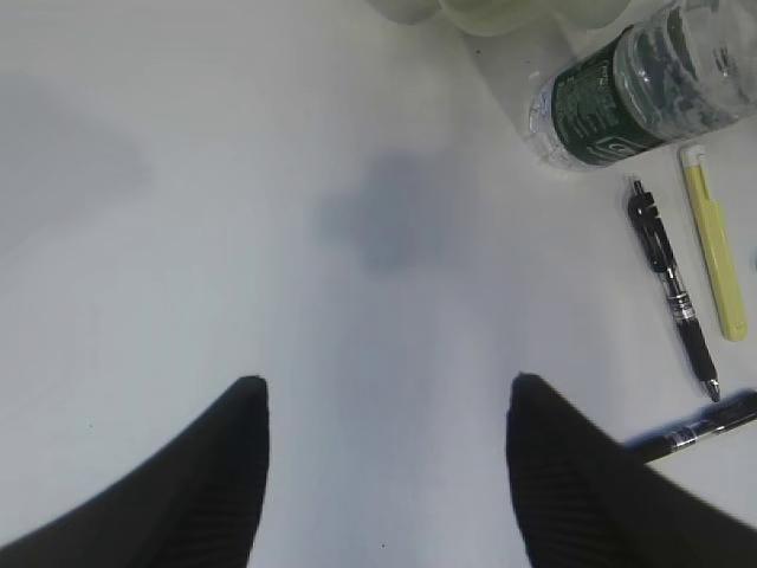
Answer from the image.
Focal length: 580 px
How big is the sideways gap from the hand to the bottle at [674, 79], and which way? I need it in centimeters. -> Right by 11.8 centimeters.
From fingertips to the pen at [642, 212], what's the distance? I need it in centimeters. -> Approx. 28.8 centimeters.
How far must you still advance to be level with the bottle at [674, 79]? I need it in centimeters. -> Approx. 15.1 centimeters.
For pointing straight at the bottle at [674, 79], is the needed shift up or down in the camera frame? -> Up.
